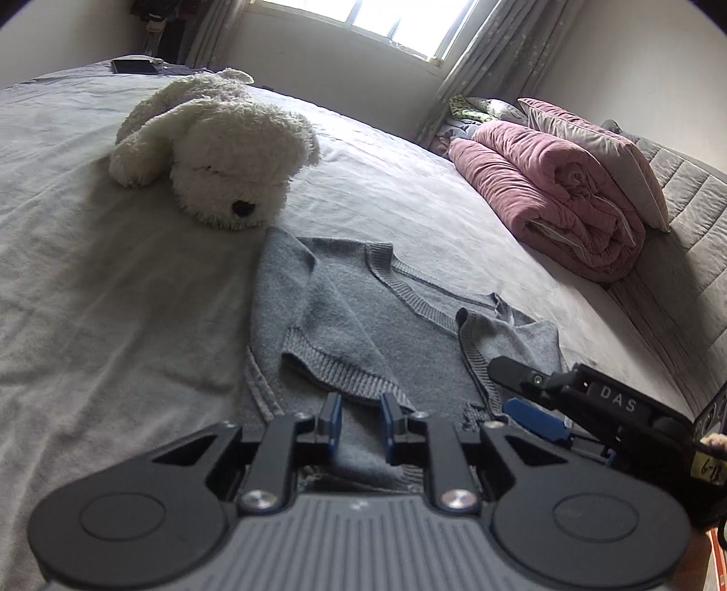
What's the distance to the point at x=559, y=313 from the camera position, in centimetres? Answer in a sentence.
From the lens, the point at x=559, y=313 is about 48.5 cm away.
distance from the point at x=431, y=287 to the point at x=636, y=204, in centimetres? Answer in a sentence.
The point at x=636, y=204 lies at a distance from the point at x=431, y=287 of about 87.8 cm.
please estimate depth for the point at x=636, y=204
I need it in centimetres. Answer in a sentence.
The estimated depth of the point at x=636, y=204 from the camera is 70.2 cm.
